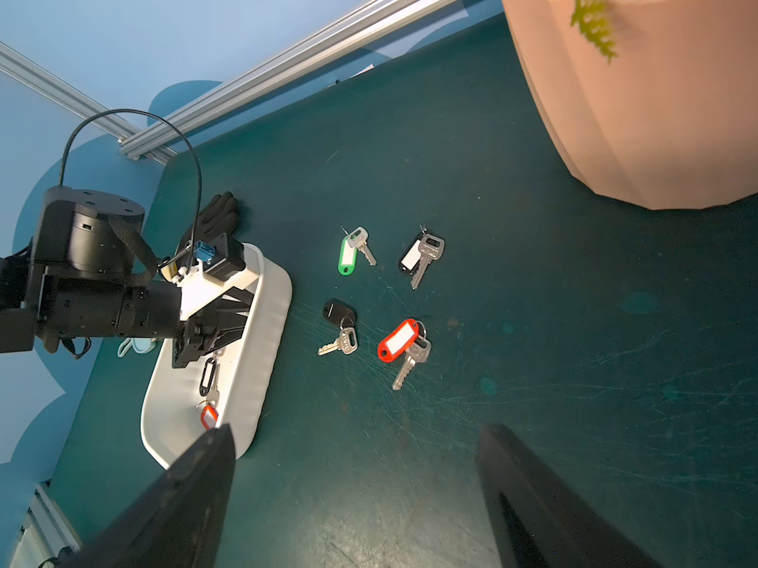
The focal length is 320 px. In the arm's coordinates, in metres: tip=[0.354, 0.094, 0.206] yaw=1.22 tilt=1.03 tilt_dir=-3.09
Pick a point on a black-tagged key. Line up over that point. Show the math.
Black-tagged key: pixel (337, 312)
Going straight down, the gripper lands at: (496, 445)
Gap right in the picture ≈ -0.146 m
Gap up in the picture ≈ 0.123 m
Picture right, in the arm's axes = (cos(yaw), sin(yaw)) = (cos(1.22), sin(1.22)) = (0.344, 0.939)
Picture up, in the arm's axes = (-sin(yaw), cos(yaw)) = (-0.939, 0.344)
Move = gap right × picture right + gap up × picture up = -0.146 × (0.344, 0.939) + 0.123 × (-0.939, 0.344) = (-0.166, -0.095) m
Goal = tip + move = (0.354, 0.094) + (-0.166, -0.095) = (0.188, -0.001) m
Distance to move = √((-0.166)² + (-0.095)²) = 0.191 m
Lined up before moving (within 0.02 m)? 0.191 ≥ 0.02, so no
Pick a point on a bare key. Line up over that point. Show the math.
Bare key: pixel (432, 245)
Going straight down, the gripper lands at: (496, 445)
Gap right in the picture ≈ -0.030 m
Gap up in the picture ≈ 0.169 m
Picture right, in the arm's axes = (cos(yaw), sin(yaw)) = (cos(1.22), sin(1.22)) = (0.344, 0.939)
Picture up, in the arm's axes = (-sin(yaw), cos(yaw)) = (-0.939, 0.344)
Move = gap right × picture right + gap up × picture up = -0.030 × (0.344, 0.939) + 0.169 × (-0.939, 0.344) = (-0.169, 0.030) m
Goal = tip + move = (0.354, 0.094) + (-0.169, 0.030) = (0.185, 0.124) m
Distance to move = √((-0.169)² + 0.030²) = 0.172 m
Lined up before moving (within 0.02 m)? 0.172 ≥ 0.02, so no
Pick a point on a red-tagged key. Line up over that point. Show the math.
Red-tagged key: pixel (397, 341)
Going straight down, the gripper lands at: (496, 445)
Gap right in the picture ≈ -0.074 m
Gap up in the picture ≈ 0.083 m
Picture right, in the arm's axes = (cos(yaw), sin(yaw)) = (cos(1.22), sin(1.22)) = (0.344, 0.939)
Picture up, in the arm's axes = (-sin(yaw), cos(yaw)) = (-0.939, 0.344)
Move = gap right × picture right + gap up × picture up = -0.074 × (0.344, 0.939) + 0.083 × (-0.939, 0.344) = (-0.103, -0.041) m
Goal = tip + move = (0.354, 0.094) + (-0.103, -0.041) = (0.251, 0.053) m
Distance to move = √((-0.103)² + (-0.041)²) = 0.111 m
Lined up before moving (within 0.02 m)? 0.111 ≥ 0.02, so no
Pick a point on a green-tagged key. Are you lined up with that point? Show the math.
Green-tagged key: pixel (347, 253)
Going straight down, the gripper lands at: (496, 445)
Gap right in the picture ≈ -0.133 m
Gap up in the picture ≈ 0.190 m
Picture right, in the arm's axes = (cos(yaw), sin(yaw)) = (cos(1.22), sin(1.22)) = (0.344, 0.939)
Picture up, in the arm's axes = (-sin(yaw), cos(yaw)) = (-0.939, 0.344)
Move = gap right × picture right + gap up × picture up = -0.133 × (0.344, 0.939) + 0.190 × (-0.939, 0.344) = (-0.224, -0.060) m
Goal = tip + move = (0.354, 0.094) + (-0.224, -0.060) = (0.130, 0.034) m
Distance to move = √((-0.224)² + (-0.060)²) = 0.232 m
Lined up (within 0.02 m)? 0.232 ≥ 0.02, so no
